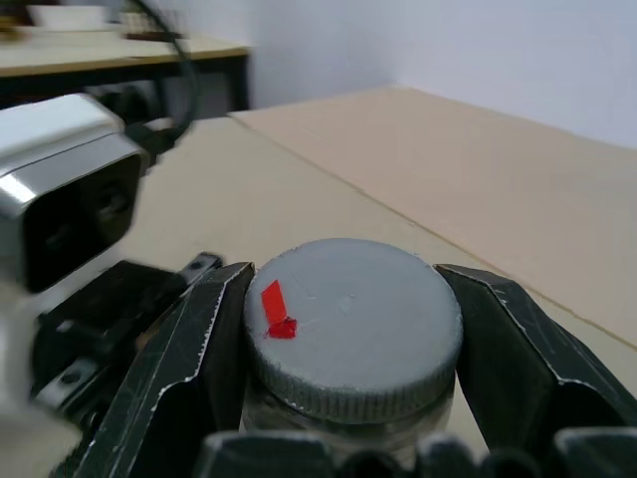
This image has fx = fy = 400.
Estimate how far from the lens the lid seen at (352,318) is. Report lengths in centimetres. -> 8.0 cm.
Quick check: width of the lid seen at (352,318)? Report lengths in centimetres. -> 4.2 cm.
